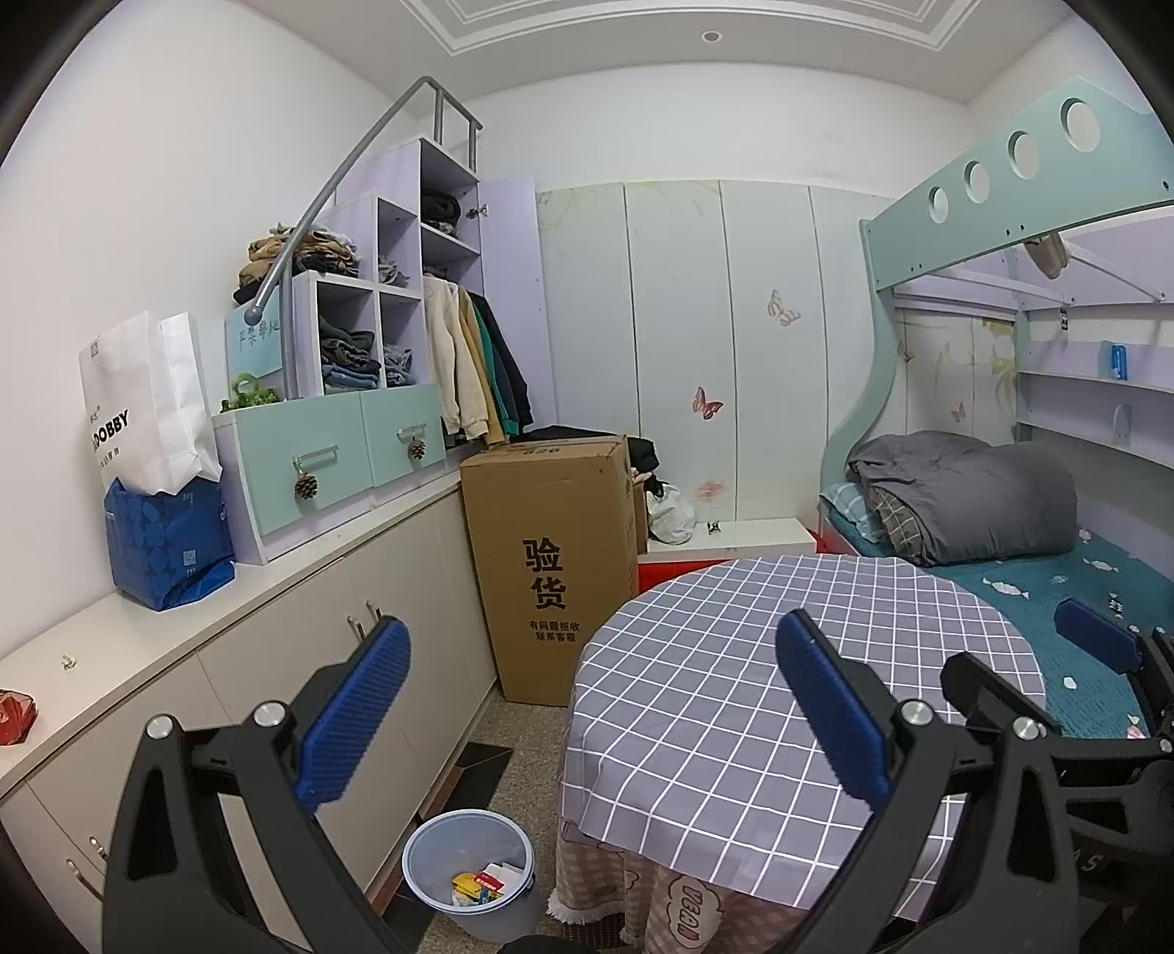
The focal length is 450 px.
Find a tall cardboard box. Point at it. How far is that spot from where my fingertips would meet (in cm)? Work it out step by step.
Where the fingertips would meet: pixel (590, 608), depth ≈ 13.1 cm
Tall cardboard box: pixel (552, 518), depth ≈ 122.3 cm
Ahead = object depth − fingertip depth = 122.3 − 13.1 = 109.2 cm
Right of the fingertips ≈ -10.5 cm
Down from the fingertips ≈ 4.0 cm
Total distance = √(ahead² + right² + down²) = √(109.2² + (-10.5)² + 4.0²) = 109.8 cm
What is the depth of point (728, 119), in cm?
143.4
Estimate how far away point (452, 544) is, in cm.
122.8
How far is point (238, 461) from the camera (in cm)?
63.8
